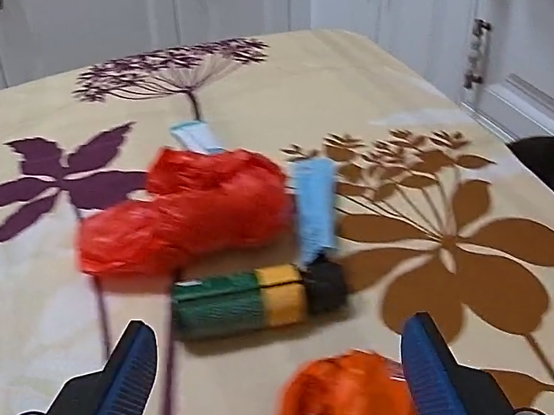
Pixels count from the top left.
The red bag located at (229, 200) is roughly 48 millimetres across.
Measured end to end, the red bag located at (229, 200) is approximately 98 millimetres.
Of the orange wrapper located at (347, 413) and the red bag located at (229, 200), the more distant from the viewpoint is the red bag.
